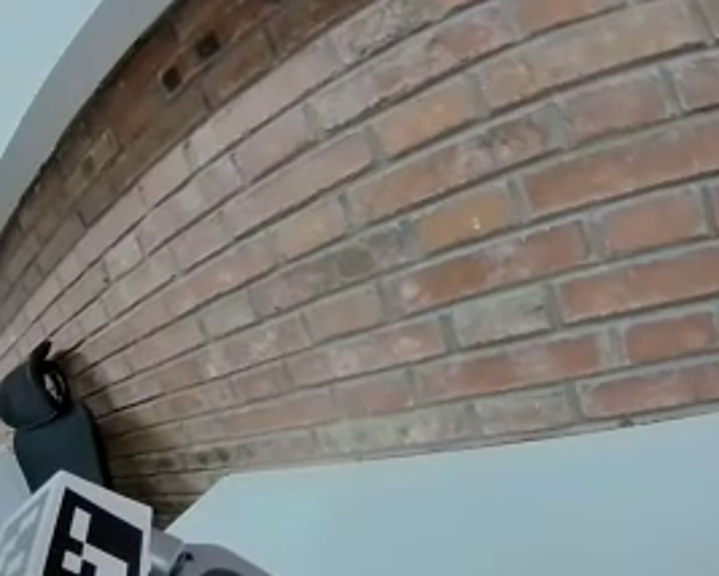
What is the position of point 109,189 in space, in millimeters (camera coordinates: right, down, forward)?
(-412, -185, 635)

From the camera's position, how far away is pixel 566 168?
0.40 metres

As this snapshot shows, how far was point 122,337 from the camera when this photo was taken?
27.90 inches

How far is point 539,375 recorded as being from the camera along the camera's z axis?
0.44 meters

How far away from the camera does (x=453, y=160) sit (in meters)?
0.44

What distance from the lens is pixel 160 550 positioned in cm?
16.8

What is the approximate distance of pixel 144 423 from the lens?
2.462 feet

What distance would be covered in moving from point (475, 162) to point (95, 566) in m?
0.46

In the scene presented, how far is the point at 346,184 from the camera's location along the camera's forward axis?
488 mm

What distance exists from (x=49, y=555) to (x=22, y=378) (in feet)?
2.77

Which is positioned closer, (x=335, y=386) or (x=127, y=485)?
(x=335, y=386)

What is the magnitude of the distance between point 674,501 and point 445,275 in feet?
1.05

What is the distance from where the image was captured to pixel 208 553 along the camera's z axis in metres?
0.22

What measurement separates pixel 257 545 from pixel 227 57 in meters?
0.64

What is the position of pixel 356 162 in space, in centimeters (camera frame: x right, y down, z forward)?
(-0.2, -14.3, 47.7)

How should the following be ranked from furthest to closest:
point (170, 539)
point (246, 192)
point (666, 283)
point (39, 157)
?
1. point (39, 157)
2. point (246, 192)
3. point (666, 283)
4. point (170, 539)

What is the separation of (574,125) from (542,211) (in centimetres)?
9.0

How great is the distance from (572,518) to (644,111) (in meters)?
0.39

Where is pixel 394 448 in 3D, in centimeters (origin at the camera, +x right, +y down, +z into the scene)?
(5.2, 21.9, 53.3)

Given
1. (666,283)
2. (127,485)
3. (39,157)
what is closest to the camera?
(666,283)

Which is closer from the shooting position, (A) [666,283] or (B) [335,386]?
(A) [666,283]

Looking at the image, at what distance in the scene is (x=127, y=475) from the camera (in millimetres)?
840

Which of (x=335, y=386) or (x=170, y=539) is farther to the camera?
(x=335, y=386)
